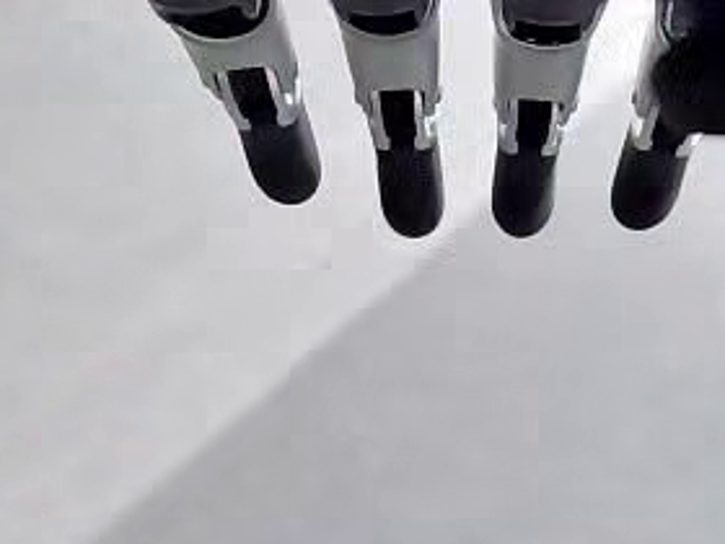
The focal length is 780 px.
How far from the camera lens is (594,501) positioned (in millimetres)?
894

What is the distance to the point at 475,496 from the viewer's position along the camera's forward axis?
1.00 meters

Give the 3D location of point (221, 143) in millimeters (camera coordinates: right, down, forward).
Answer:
(-193, -182, 1240)

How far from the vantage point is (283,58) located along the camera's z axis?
149mm

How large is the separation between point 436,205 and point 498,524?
844mm

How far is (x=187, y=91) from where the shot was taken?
3.885 feet

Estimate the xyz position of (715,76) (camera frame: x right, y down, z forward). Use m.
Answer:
(0.030, -0.017, 0.064)

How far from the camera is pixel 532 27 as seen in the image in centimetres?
12.9

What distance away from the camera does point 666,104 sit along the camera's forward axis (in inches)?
2.90

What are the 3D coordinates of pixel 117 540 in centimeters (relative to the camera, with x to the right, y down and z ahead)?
(-37.6, 43.0, 134.9)

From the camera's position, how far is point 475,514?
98.0 centimetres

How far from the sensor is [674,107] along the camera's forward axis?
72 millimetres

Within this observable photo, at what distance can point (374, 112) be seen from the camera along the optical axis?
16.4 cm
